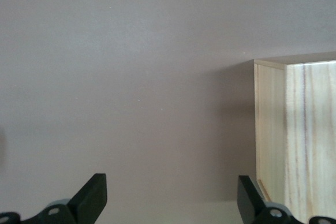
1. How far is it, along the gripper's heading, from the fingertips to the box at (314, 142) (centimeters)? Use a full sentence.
The axial distance from the jaws to the box at (314, 142) is 22.1 centimeters.
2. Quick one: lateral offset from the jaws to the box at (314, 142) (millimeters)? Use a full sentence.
The lateral offset of the box at (314, 142) from the gripper fingertips is 232 millimeters right.
